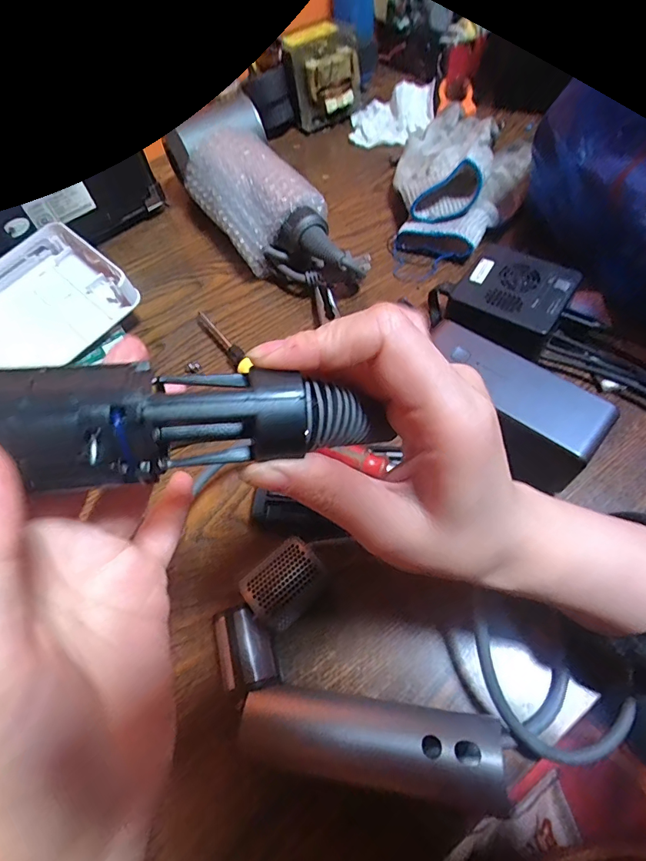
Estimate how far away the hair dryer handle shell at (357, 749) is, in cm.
22.3
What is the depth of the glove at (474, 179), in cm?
44.8
